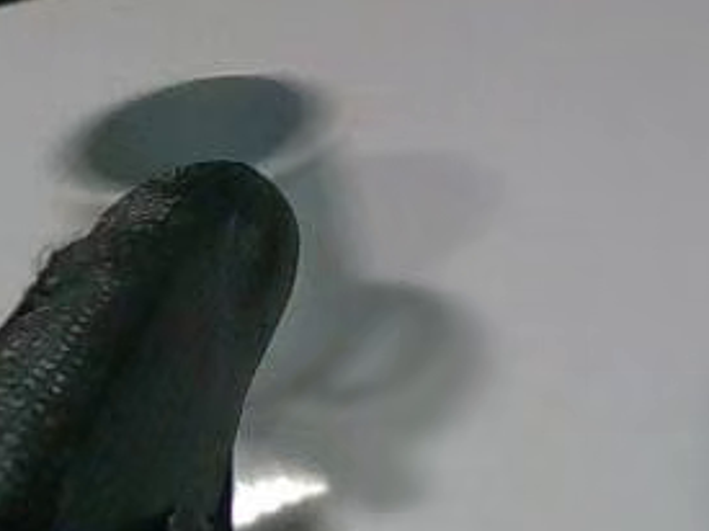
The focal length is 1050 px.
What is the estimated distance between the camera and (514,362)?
1.097 feet

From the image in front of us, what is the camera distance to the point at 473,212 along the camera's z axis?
0.409 metres

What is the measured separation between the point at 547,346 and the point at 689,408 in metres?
0.052

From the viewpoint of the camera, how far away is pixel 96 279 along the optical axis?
79 millimetres

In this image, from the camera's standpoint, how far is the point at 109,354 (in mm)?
72

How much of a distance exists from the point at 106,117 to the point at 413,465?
0.486ft

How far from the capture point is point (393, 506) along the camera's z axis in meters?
0.295

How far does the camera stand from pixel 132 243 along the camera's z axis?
0.273ft

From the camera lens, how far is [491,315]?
0.355 meters

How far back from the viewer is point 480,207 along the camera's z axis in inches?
16.21

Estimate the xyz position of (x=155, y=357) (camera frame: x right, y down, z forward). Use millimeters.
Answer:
(-13, 6, 75)

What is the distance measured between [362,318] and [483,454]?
7.9 cm

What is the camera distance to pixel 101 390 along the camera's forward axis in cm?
7.0

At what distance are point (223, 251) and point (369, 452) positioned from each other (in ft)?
0.763

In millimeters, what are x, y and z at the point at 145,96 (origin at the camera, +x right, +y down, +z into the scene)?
(-66, -55, 353)

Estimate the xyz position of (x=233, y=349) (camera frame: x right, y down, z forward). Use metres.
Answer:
(-0.009, 0.007, 0.091)
